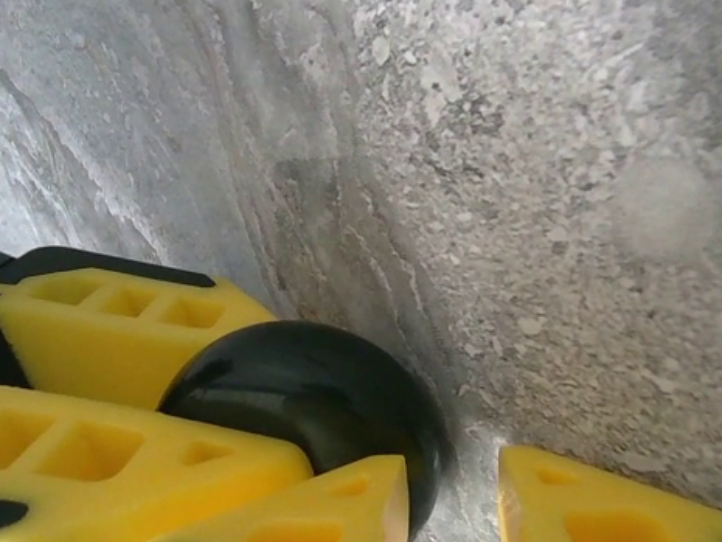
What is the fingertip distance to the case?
24 millimeters.
